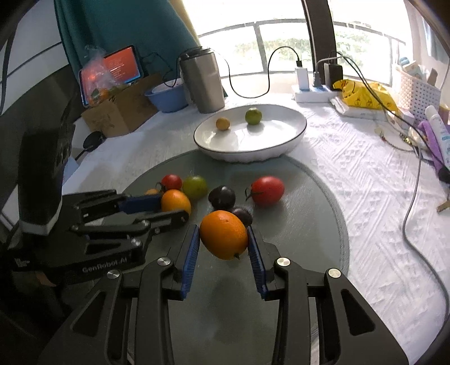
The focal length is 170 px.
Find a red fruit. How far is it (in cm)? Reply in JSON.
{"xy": [267, 189], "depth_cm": 16.0}
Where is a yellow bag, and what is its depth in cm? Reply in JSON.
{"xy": [355, 94], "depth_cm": 22.4}
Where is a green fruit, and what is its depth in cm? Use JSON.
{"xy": [253, 116], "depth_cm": 28.4}
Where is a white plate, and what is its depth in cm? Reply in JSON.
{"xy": [281, 127], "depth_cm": 26.7}
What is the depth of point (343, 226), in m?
0.131
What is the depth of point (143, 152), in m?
0.344
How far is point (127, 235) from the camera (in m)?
0.115
